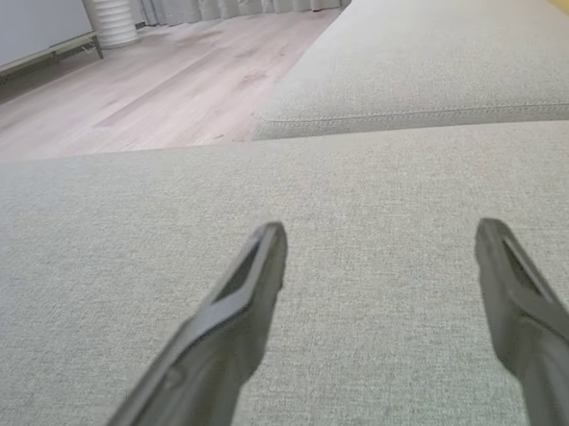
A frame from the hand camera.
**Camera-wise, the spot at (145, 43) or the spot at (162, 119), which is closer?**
The nearer one is the spot at (162, 119).

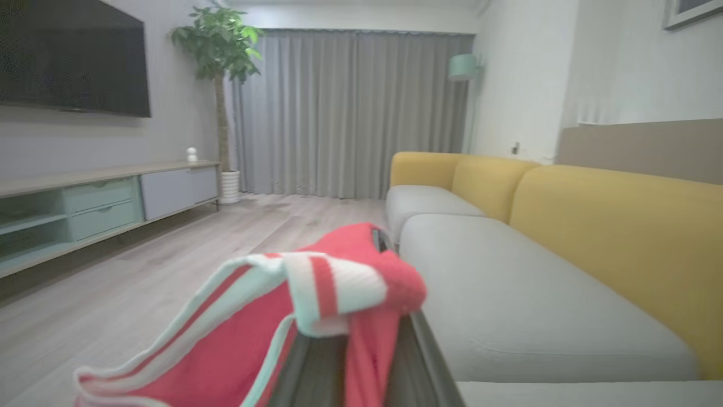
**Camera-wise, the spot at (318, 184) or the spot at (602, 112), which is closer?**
The nearer one is the spot at (602, 112).

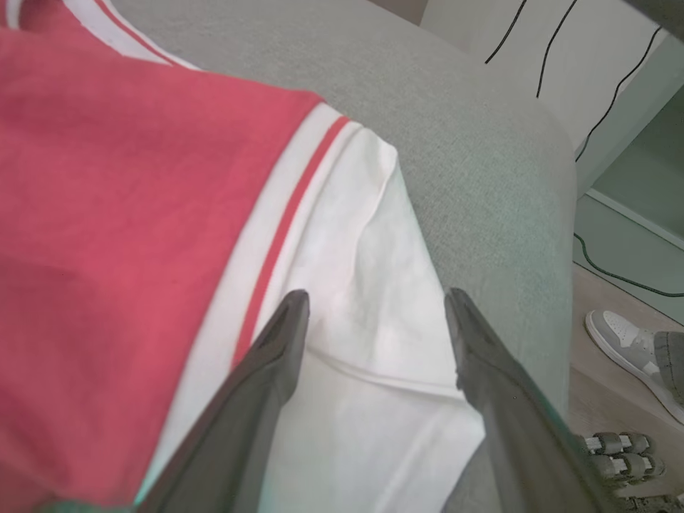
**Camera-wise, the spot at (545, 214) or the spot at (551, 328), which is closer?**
The nearer one is the spot at (551, 328).

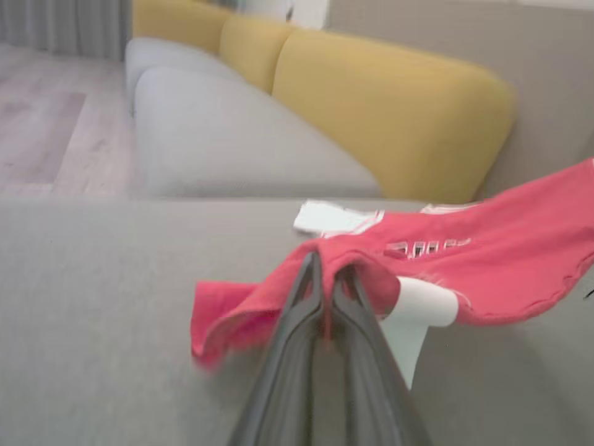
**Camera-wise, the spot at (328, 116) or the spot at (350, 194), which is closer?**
The nearer one is the spot at (350, 194).

